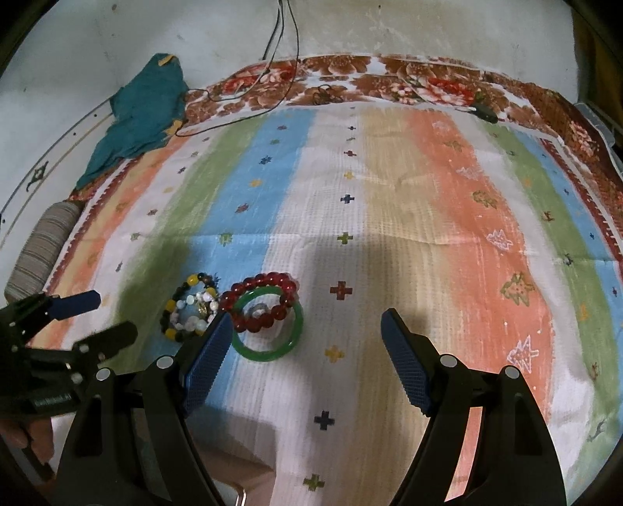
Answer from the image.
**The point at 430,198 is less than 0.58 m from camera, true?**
yes

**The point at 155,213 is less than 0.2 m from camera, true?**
no

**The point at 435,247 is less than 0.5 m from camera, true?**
yes

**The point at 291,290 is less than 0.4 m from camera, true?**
yes

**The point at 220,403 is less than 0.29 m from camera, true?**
yes

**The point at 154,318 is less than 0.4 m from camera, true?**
yes

